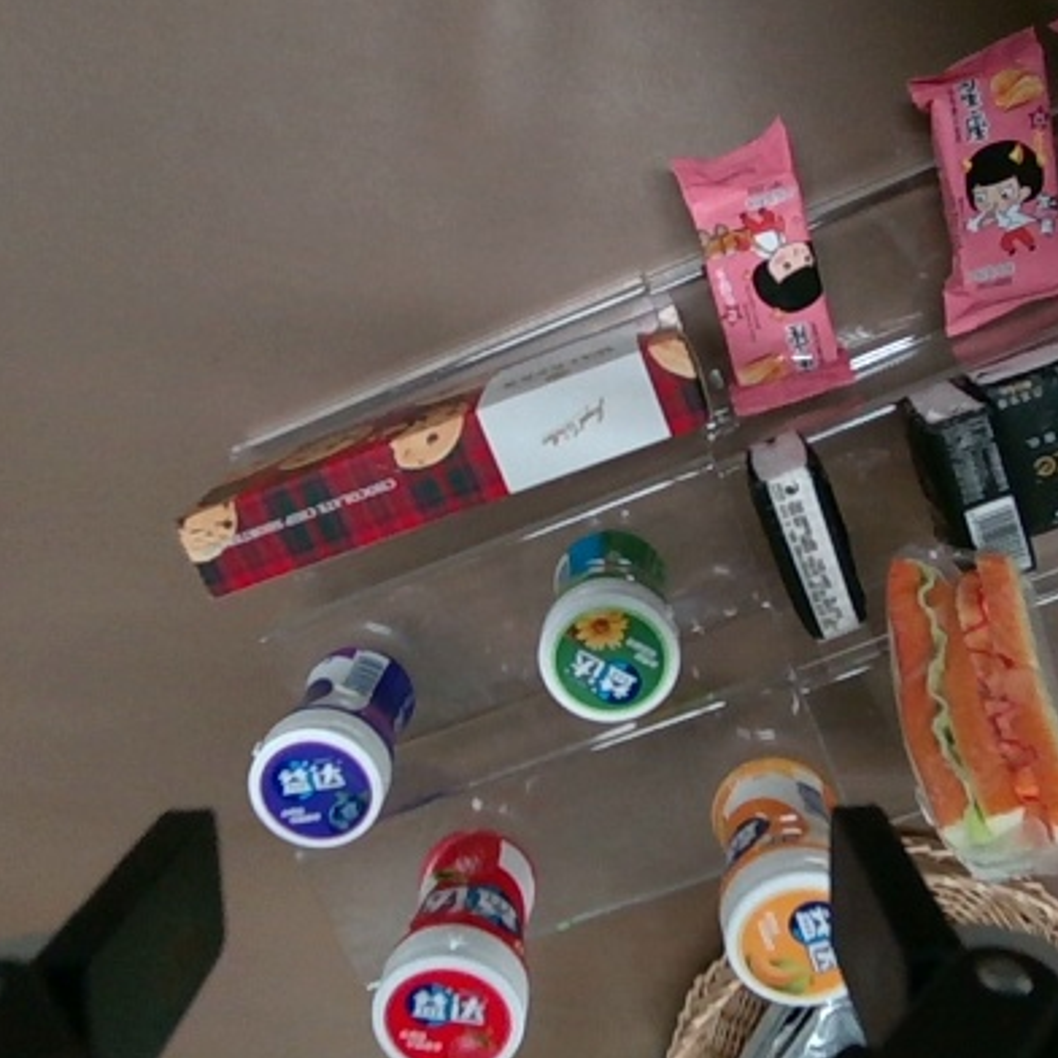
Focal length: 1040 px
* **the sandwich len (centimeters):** 11.1
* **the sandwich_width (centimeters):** 5.0
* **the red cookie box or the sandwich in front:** sandwich
